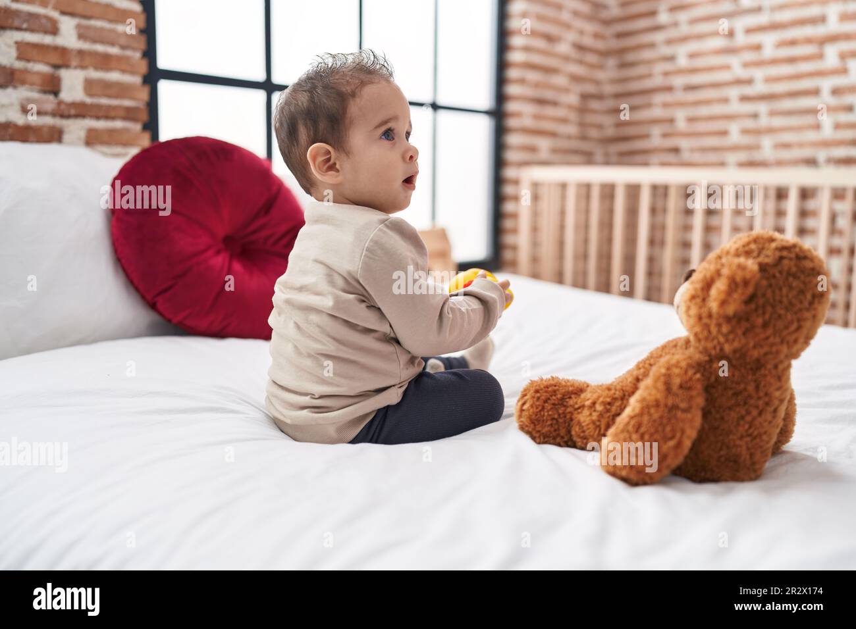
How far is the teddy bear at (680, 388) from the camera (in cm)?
73.7
